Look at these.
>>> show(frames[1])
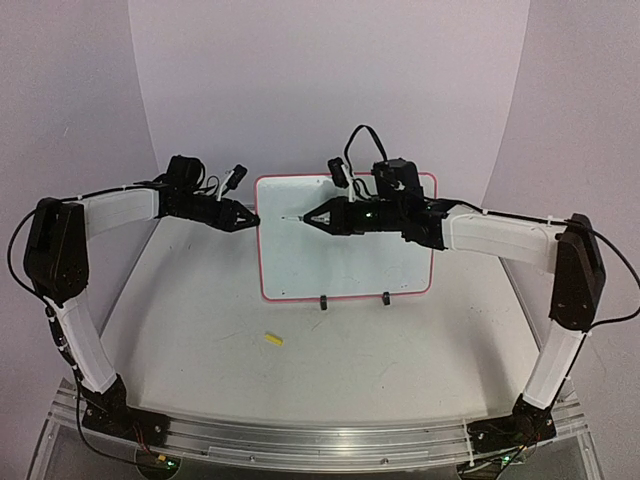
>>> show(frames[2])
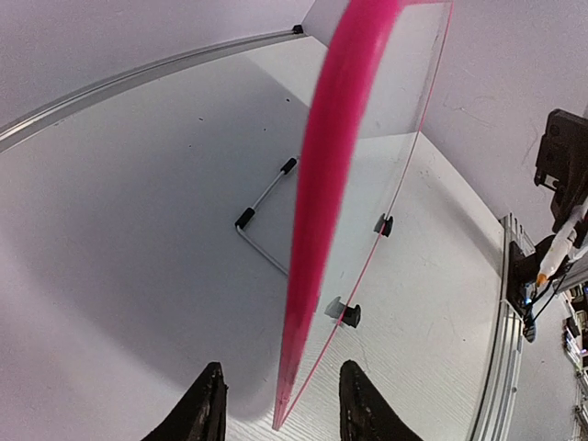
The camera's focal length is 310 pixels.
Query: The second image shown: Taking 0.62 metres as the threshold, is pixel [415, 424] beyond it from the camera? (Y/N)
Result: N
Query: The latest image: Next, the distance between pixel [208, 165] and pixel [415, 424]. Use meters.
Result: About 0.414 metres
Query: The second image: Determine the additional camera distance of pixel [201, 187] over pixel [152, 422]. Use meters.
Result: About 0.138 metres
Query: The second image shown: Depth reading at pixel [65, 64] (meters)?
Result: About 0.295 metres
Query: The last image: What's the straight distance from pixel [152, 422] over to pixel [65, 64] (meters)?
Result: About 0.409 metres
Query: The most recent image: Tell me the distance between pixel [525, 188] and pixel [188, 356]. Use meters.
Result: About 0.816 metres
